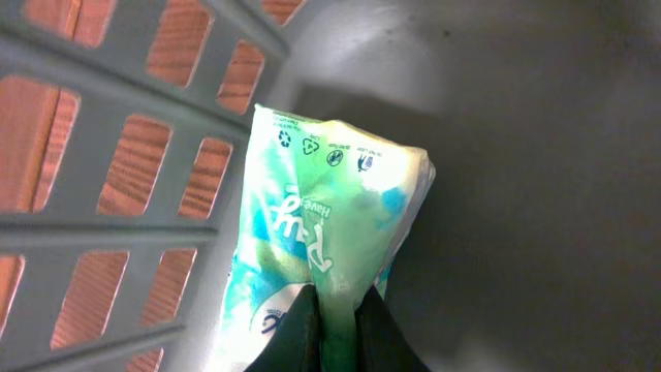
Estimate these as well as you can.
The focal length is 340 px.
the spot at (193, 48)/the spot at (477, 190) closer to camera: The spot at (477, 190).
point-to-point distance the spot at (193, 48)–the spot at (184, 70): 0.5 inches.
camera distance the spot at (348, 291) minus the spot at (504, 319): -1.1 inches.
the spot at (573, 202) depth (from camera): 4.2 inches.
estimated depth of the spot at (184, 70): 7.3 inches.
